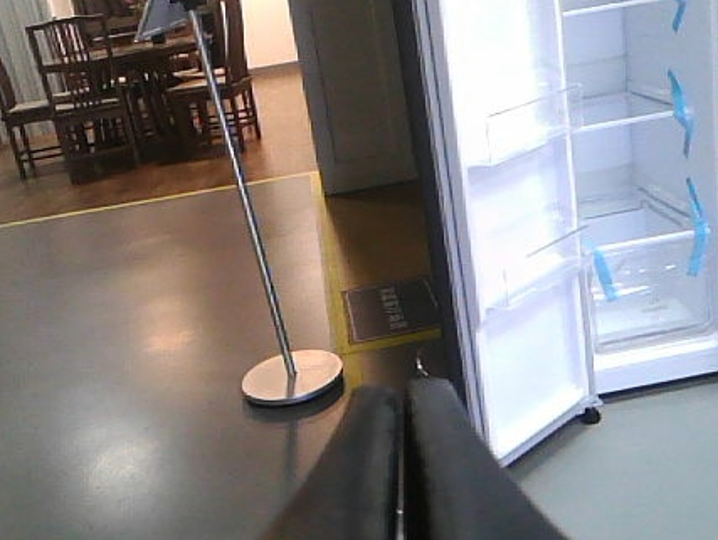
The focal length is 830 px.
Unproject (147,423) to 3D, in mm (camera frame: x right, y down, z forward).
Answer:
(-549, 396, 2219)

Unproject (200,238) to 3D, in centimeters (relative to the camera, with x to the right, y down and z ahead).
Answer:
(-71.9, -14.6, 382.3)

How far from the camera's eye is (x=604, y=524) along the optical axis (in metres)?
1.511

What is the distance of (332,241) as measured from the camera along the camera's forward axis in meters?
3.418

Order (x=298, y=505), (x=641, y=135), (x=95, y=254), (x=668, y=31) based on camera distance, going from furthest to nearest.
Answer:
(x=95, y=254) > (x=641, y=135) > (x=668, y=31) > (x=298, y=505)

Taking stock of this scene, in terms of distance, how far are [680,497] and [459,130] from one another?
0.790m

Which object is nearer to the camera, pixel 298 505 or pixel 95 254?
pixel 298 505

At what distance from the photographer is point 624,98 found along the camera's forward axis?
2.113 meters

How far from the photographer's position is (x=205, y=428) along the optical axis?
212.7 cm

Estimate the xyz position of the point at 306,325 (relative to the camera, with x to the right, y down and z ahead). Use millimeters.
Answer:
(-164, 174, 2632)

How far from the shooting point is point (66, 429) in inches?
89.07

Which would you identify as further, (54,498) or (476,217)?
(54,498)

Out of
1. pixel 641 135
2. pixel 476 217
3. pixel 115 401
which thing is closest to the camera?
pixel 476 217

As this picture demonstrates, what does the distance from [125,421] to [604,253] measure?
130.2 centimetres

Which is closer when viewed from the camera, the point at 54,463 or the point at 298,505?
the point at 298,505

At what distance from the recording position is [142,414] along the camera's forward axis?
7.433 feet

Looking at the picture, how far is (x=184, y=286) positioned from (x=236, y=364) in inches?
33.01

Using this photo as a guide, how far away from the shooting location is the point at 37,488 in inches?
79.22

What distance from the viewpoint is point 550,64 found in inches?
59.51

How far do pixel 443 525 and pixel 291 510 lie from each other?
0.015 meters

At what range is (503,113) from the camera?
1469mm

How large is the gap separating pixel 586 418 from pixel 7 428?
1538 millimetres

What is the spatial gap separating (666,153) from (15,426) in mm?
1848
